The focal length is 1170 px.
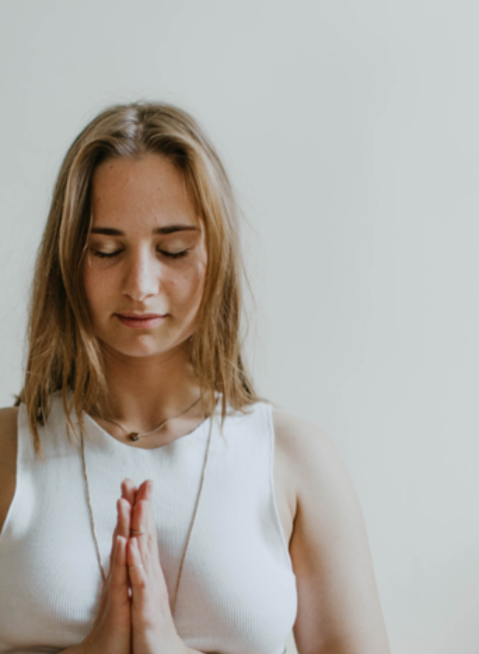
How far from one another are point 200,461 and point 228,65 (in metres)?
1.23

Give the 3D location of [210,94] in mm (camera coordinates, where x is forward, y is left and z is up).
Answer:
(2464, 62, 477)

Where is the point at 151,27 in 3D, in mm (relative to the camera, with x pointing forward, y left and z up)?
(2467, 183, 616)

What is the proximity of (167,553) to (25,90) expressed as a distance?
4.42ft

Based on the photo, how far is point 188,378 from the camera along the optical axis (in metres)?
1.57

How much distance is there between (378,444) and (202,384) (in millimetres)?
996

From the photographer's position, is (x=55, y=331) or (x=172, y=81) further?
(x=172, y=81)

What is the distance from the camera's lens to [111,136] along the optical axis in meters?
1.47

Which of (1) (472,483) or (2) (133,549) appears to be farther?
(1) (472,483)

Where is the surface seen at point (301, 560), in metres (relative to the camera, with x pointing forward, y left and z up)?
(1.49, -0.08, -0.30)

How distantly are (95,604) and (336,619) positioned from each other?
32 centimetres

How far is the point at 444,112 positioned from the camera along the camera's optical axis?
8.22 feet

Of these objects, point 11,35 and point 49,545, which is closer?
point 49,545

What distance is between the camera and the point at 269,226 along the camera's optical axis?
246 centimetres

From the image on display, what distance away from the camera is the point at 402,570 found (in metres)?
2.44

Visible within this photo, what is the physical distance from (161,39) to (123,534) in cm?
142

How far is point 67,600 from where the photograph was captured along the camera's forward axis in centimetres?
133

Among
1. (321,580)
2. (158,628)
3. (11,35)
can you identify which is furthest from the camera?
(11,35)

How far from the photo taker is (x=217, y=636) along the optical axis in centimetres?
135

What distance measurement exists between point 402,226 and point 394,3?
456 mm

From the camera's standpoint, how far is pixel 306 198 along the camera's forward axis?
8.12ft

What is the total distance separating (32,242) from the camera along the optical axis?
95.3 inches

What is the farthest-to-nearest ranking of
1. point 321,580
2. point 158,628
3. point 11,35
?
point 11,35
point 321,580
point 158,628
